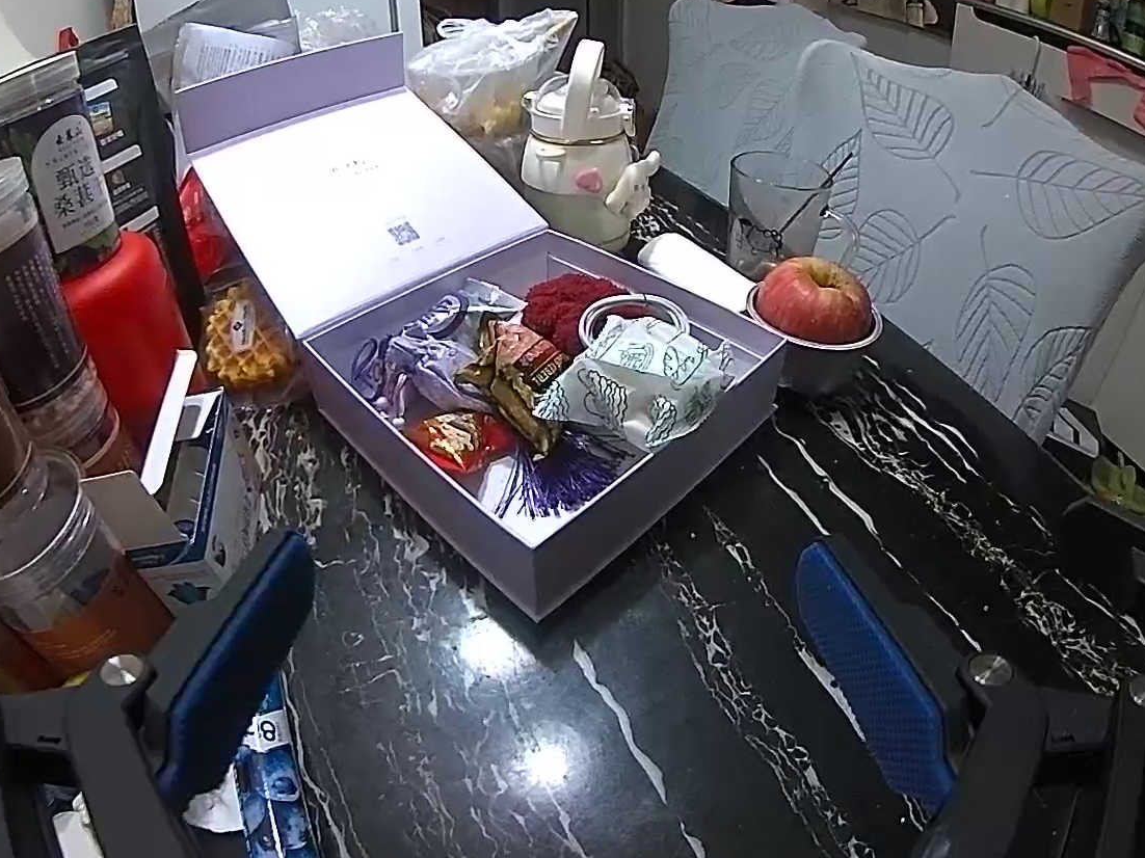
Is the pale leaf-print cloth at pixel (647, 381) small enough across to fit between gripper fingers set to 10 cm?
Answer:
Yes
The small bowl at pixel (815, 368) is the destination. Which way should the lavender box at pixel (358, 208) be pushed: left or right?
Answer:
Right
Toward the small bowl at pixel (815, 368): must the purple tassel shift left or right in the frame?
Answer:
Right
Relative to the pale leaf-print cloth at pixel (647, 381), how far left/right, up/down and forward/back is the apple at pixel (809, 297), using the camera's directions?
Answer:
Right 12 cm; up 5 cm; forward 6 cm
